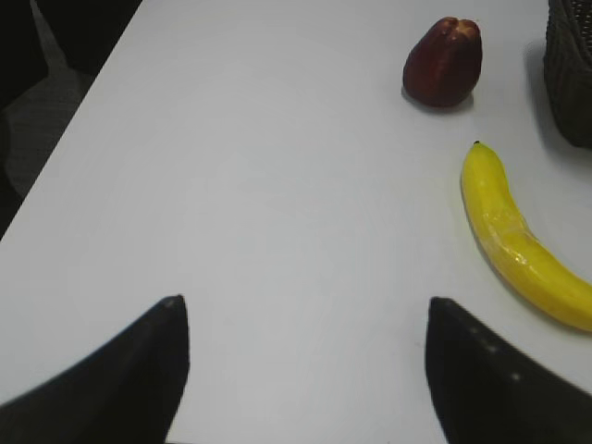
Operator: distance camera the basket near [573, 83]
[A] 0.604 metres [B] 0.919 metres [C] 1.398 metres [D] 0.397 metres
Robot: [D] 0.397 metres
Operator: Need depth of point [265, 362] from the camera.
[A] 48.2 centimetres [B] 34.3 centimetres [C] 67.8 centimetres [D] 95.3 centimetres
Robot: [B] 34.3 centimetres
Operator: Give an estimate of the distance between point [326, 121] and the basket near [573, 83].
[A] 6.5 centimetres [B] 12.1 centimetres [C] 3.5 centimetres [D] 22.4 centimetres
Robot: [D] 22.4 centimetres
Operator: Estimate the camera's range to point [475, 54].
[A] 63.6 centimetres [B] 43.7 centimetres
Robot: [B] 43.7 centimetres
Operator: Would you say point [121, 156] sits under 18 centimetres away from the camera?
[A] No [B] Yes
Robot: [A] No
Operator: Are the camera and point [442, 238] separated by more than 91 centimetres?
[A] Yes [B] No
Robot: [B] No
